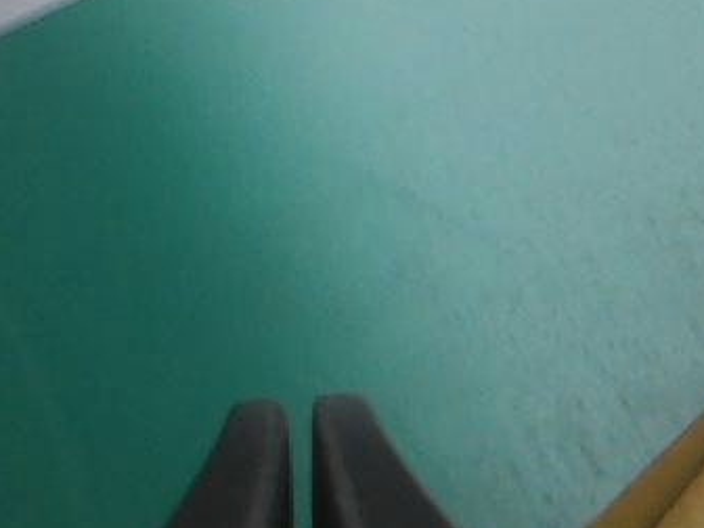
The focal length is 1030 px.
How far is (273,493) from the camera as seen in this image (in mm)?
96

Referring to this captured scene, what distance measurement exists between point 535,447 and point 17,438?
24.7 cm

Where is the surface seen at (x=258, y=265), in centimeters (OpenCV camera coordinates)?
(-4.7, 0.1, 52.1)

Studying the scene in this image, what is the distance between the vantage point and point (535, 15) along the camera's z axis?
0.56 meters

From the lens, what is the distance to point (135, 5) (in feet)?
2.09

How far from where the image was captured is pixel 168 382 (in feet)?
1.65

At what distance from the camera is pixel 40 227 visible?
22.30 inches

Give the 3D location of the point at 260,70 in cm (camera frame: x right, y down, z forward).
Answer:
(-5.2, -11.1, 58.5)

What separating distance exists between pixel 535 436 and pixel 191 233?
0.672 feet

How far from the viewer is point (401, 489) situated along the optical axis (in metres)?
0.10

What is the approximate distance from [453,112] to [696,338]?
0.17 meters

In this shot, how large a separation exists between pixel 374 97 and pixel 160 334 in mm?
170

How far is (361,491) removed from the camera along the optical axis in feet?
0.31

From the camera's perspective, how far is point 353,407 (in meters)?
0.11

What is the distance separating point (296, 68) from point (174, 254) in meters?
0.13

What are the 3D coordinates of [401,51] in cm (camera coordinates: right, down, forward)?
(2.7, -11.7, 56.7)

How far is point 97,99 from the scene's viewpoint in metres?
0.60

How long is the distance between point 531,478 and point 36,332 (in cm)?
26.0
